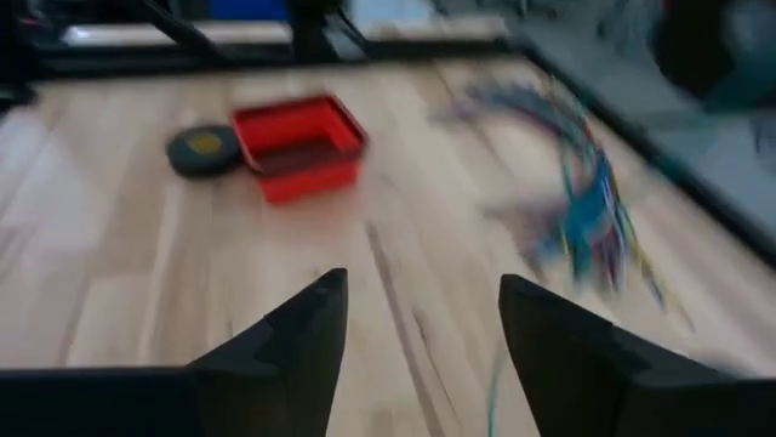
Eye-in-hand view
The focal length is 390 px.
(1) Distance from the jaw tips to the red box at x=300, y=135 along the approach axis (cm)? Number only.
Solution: 35.1
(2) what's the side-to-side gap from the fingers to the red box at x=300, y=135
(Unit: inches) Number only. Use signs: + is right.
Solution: -4.4
